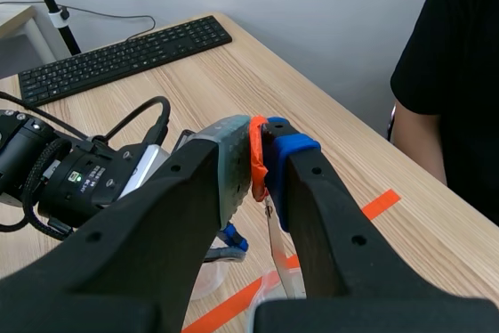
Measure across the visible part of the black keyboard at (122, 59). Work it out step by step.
Actual size ≈ 41.3 cm
Edge pixels: (21, 91), (223, 29)
Size in the image = √((223 - 21)² + (91 - 29)²) = 211 px
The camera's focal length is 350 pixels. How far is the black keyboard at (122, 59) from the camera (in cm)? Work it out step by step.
Depth = focal length · actual size / size in the image = 350 · 41.3 / 211 = 68.5 cm
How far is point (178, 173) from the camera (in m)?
0.086
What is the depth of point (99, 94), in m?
0.655
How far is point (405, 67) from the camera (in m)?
0.614
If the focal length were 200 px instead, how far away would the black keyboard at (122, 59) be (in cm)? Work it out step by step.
Depth = focal length · actual size / size in the image = 200 · 41.3 / 211 = 39.1 cm
